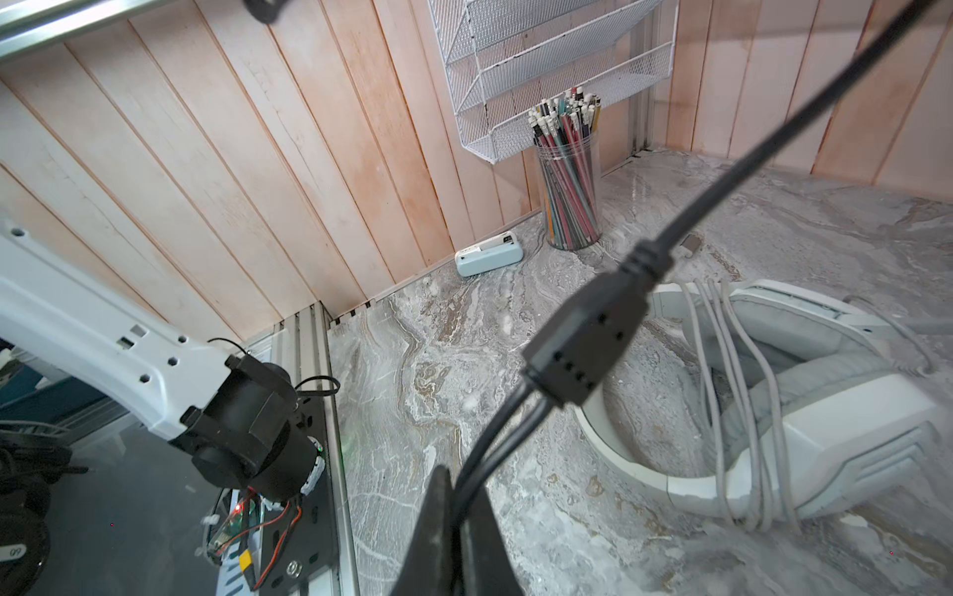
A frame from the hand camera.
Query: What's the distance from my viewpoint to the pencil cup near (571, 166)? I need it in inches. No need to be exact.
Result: 17 inches
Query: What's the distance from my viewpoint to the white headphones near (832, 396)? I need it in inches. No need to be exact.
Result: 7 inches
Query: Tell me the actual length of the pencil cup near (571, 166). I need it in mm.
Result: 146 millimetres
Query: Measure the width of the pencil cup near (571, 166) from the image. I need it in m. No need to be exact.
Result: 0.07 metres
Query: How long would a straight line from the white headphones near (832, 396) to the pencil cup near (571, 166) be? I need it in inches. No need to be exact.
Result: 13 inches
